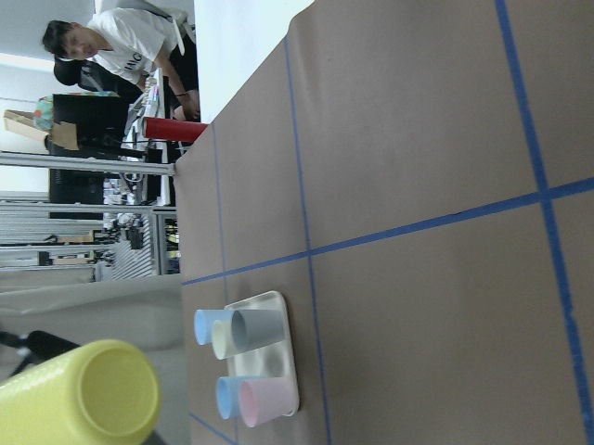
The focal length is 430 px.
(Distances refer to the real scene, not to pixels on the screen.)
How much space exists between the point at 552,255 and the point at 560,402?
0.126 m

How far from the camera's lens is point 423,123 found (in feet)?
1.629

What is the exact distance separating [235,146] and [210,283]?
38.4cm

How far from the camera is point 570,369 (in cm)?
35.7

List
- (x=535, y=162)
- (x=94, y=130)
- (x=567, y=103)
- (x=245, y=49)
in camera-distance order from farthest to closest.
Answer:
1. (x=94, y=130)
2. (x=245, y=49)
3. (x=535, y=162)
4. (x=567, y=103)

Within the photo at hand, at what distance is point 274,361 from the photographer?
0.819 metres

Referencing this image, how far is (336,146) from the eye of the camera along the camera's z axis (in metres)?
0.646

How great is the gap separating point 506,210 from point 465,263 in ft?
0.235

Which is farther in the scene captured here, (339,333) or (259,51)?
(259,51)

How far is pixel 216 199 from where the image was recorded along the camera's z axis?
1102mm

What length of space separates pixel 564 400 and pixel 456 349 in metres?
0.113

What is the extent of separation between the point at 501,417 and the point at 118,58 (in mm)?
2689

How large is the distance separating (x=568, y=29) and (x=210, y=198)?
3.010 ft

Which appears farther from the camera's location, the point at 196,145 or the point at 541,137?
the point at 196,145

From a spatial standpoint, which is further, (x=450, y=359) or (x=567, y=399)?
(x=450, y=359)

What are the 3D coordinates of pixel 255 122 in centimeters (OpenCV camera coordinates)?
(-8.8, -20.5, 89.2)

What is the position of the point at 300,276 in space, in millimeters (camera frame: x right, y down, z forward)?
(4, 96, 741)

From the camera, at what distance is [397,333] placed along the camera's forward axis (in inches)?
21.01

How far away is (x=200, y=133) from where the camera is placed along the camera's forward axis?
1348mm

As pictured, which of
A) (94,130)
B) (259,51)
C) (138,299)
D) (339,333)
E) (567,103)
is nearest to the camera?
(567,103)

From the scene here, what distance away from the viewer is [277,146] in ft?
2.647

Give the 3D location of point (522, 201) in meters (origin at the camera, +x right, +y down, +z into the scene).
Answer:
(0.206, -0.018, 0.394)

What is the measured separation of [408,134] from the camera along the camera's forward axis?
517 mm
